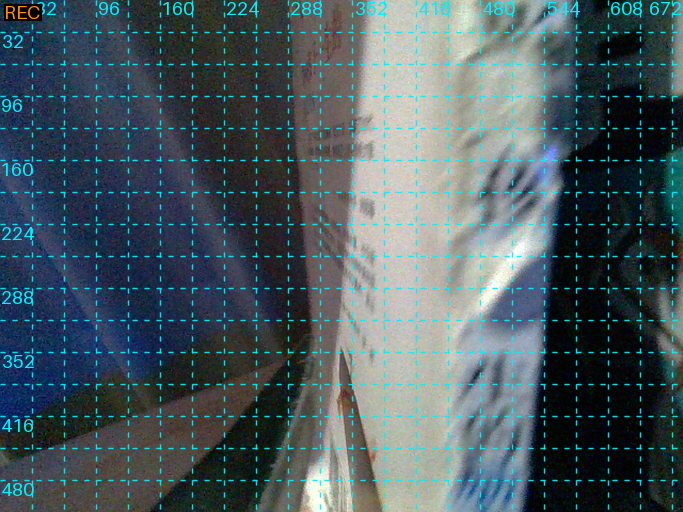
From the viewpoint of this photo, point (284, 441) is 7 cm away.
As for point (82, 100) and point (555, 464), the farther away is point (82, 100).
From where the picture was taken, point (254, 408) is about 7 cm away.
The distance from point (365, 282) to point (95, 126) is 34 cm.
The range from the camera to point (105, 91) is 32 cm.
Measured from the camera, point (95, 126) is 33 cm away.
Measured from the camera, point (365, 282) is 8 cm away.
